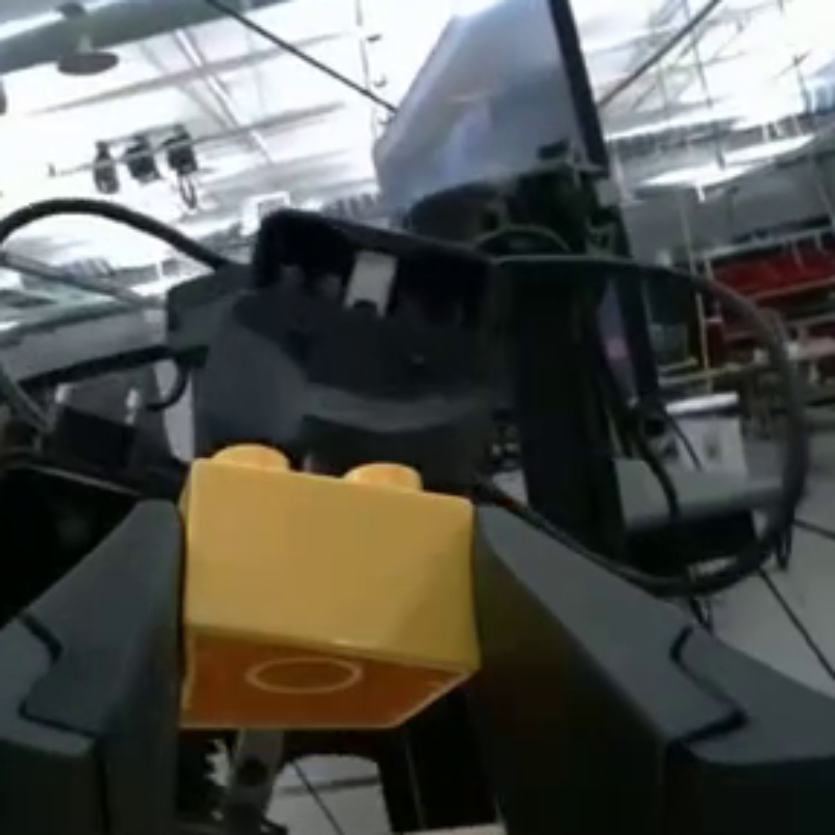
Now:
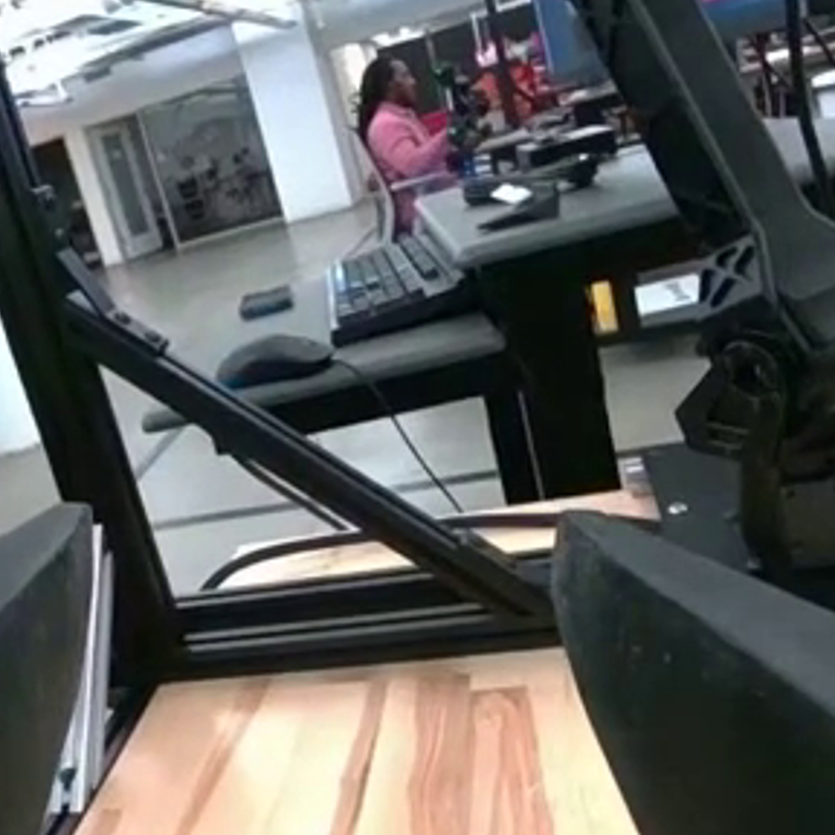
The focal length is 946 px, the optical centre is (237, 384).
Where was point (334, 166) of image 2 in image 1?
hidden
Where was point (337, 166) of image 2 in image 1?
hidden
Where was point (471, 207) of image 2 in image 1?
hidden
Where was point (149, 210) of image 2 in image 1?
hidden
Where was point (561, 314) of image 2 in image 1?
hidden
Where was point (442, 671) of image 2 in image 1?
out of view
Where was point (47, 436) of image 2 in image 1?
out of view
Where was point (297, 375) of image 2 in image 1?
hidden
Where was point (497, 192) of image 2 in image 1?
hidden
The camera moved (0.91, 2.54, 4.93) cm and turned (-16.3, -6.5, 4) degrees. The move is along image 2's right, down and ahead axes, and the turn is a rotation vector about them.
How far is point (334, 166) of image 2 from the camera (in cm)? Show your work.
In image 1: hidden, so can't triangulate
Estimated depth ≈ 463.2 cm
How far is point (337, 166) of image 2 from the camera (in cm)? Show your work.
In image 1: hidden, so can't triangulate
Estimated depth ≈ 463.5 cm
